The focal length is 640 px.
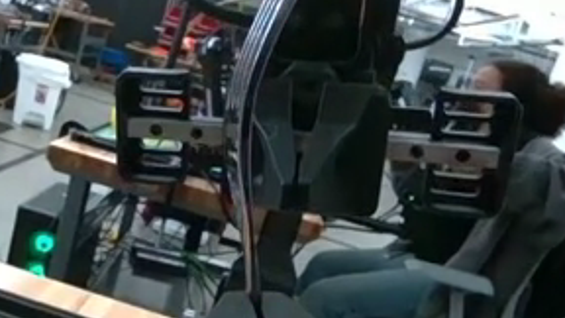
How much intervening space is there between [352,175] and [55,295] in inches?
24.19

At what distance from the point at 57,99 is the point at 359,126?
532.0 centimetres

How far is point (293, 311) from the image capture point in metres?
0.10

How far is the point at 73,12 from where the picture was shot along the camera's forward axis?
5.25 meters

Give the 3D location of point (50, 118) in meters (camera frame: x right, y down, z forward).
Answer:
(-1.988, -0.347, 5.248)

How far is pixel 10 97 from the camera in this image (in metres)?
5.54

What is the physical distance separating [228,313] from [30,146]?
17.250 ft

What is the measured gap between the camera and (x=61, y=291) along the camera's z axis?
80.1cm

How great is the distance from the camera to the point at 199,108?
0.32 meters

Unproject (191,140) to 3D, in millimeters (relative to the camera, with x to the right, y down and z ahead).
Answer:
(-45, -9, 310)

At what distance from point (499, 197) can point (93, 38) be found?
5460 mm

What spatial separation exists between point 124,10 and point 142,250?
3114mm

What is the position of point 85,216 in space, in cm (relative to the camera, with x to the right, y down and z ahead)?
(-63.7, 18.5, 197.4)

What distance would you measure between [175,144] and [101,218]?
2.01 m

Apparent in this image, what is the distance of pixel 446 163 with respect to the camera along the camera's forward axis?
302mm

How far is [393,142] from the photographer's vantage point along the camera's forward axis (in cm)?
29.9

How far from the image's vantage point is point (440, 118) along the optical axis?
306 millimetres

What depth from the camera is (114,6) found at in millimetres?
5326
